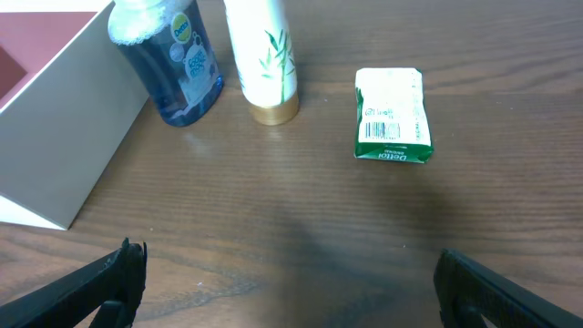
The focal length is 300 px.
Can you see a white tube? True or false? True.
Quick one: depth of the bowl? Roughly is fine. Not in frame.
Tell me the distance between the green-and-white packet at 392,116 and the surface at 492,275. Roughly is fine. Approx. 17 cm.
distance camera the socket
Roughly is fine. No socket visible.
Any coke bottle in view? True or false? False.
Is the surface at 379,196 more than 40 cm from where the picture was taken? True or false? False.
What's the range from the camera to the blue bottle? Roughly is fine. Approx. 24 cm.
